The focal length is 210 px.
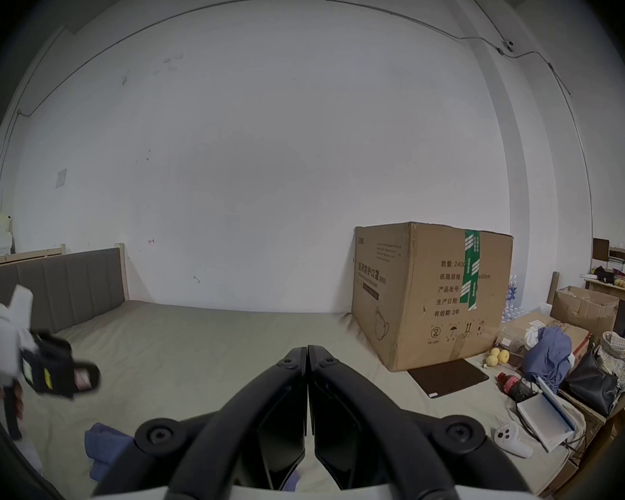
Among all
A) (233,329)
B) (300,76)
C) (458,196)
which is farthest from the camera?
(458,196)

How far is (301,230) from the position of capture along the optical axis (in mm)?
1154

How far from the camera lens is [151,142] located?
102.6 centimetres

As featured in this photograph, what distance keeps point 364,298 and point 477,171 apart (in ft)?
4.242

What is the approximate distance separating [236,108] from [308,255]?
39.85 inches

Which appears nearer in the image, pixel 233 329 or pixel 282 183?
pixel 233 329

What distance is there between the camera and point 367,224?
1.177m

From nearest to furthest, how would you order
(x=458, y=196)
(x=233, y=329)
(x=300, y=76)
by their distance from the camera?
(x=233, y=329) → (x=300, y=76) → (x=458, y=196)

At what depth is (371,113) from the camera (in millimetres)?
1116

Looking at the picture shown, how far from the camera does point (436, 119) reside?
1.134 meters

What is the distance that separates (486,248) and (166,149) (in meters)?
1.748

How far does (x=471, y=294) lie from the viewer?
0.599 metres

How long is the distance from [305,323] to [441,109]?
1706 millimetres

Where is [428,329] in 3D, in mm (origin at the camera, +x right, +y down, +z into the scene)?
(386, 261, 598)

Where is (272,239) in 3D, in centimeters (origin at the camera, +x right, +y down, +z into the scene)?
(-21.8, -6.1, 114.6)

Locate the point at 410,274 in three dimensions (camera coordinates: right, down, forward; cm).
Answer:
(29.2, 7.2, 58.3)

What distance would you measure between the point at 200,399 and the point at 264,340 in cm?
40.8

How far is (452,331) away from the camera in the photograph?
60.5 cm

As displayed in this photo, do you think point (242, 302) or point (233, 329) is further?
point (242, 302)

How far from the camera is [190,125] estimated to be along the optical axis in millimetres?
1046

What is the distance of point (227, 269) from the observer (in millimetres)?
1137

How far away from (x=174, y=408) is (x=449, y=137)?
1955mm
